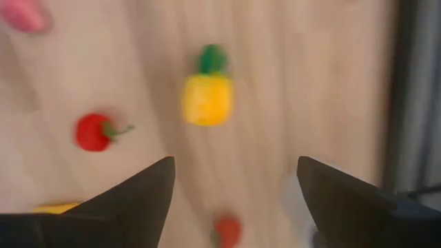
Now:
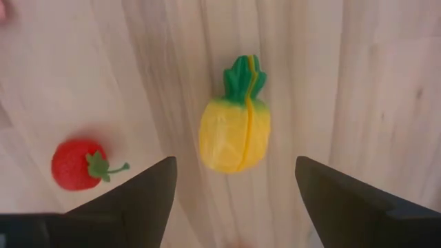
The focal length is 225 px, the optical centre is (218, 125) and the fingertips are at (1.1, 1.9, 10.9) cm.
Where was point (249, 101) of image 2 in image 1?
[215, 71]
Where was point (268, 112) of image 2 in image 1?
[231, 81]
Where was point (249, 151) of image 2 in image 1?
[219, 105]
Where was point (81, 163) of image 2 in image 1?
[97, 130]
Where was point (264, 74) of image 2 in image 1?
[225, 55]
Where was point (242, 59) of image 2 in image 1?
[210, 48]
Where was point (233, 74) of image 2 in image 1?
[203, 58]
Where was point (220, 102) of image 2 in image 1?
[196, 73]
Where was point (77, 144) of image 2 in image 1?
[93, 117]
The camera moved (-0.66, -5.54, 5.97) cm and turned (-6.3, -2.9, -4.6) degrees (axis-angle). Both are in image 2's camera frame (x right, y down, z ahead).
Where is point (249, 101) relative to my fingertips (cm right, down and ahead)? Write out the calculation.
Same point in image 1: (215, 71)
Lens distortion: small
With the camera's turn undone = (215, 71) rotated by (6.3, 2.9, 4.6) degrees = (232, 44)
Parallax in y = 44 − 101 = -57 px
Pixels from centre = 44 − 125 = -81 px
Depth = (focal length × move down − pixels from centre × move ahead) / parallax = (225 × (-5.54) − (-81) × 5.97) / (-57) = (-1246.5 − (-483.57)) / (-57) = -762.93 / (-57) = 13.4 cm
Right of the camera = (x − centre x) × depth / focal length = (249 − 218) × 13.4 / 225 = 1.8 cm
Down from the camera = (y − centre y) × depth / focal length = (101 − 125) × 13.4 / 225 = -1.4 cm
Offset = (right, down, depth) − fingertips = (1.8, -1.4, 13.4) − (1.1, 1.9, 10.9) = (0.7, -3.3, 2.5) cm
Would the fingertips close on that exact spot? no
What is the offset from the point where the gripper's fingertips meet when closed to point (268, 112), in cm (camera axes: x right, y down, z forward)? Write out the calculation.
Same point in image 1: (231, 81)
Lens distortion: small
With the camera's turn undone = (231, 81) rotated by (6.3, 2.9, 4.6) degrees = (248, 56)
Parallax in y = 56 − 112 = -56 px
Pixels from centre = 56 − 125 = -69 px
Depth = (focal length × move down − pixels from centre × move ahead) / parallax = (225 × (-5.54) − (-69) × 5.97) / (-56) = (-1246.5 − (-411.93)) / (-56) = -834.57 / (-56) = 14.9 cm
Right of the camera = (x − centre x) × depth / focal length = (268 − 218) × 14.9 / 225 = 3.3 cm
Down from the camera = (y − centre y) × depth / focal length = (112 − 125) × 14.9 / 225 = -0.9 cm
Offset = (right, down, depth) − fingertips = (3.3, -0.9, 14.9) − (1.1, 1.9, 10.9) = (2.2, -2.8, 4.0) cm
Would the fingertips close on that exact spot? no
